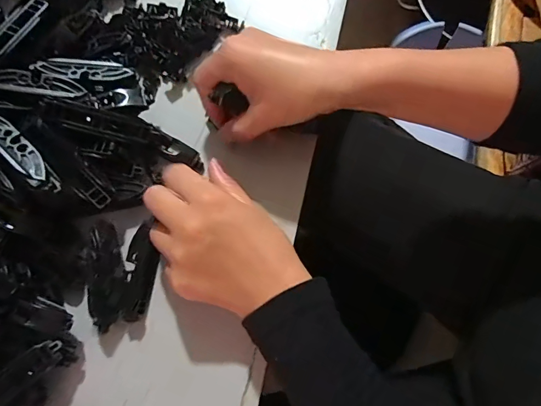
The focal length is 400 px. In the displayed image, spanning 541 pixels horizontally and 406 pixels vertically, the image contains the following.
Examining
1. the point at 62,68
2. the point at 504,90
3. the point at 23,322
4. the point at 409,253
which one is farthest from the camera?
the point at 409,253

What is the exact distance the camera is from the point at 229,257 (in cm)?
25.7

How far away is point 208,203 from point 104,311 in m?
0.12

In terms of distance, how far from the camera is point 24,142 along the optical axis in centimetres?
27.5

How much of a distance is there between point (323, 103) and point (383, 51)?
53mm

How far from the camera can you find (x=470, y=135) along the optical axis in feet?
0.95

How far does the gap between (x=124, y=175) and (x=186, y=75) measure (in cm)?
10.2

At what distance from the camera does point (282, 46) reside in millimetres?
272

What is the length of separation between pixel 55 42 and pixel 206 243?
0.23 m

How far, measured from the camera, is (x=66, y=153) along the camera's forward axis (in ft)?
0.96

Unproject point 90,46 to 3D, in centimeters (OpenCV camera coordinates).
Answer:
(-15.3, -13.3, 34.3)

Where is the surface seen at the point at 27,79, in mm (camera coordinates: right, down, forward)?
(-185, -94, 310)

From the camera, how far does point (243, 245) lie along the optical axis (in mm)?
261

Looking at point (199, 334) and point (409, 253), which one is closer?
point (199, 334)

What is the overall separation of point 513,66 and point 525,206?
0.605 feet

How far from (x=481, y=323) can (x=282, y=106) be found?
298 mm

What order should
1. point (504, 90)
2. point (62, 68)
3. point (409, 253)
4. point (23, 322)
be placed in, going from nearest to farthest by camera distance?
point (504, 90)
point (23, 322)
point (62, 68)
point (409, 253)

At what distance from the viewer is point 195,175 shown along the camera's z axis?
273mm

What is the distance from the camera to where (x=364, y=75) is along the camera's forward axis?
258mm

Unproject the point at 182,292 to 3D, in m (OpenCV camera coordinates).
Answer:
(-0.058, 0.059, 0.266)

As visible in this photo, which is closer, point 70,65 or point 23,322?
point 23,322

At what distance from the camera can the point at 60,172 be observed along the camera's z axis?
291 mm

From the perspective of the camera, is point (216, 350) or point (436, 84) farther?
point (216, 350)
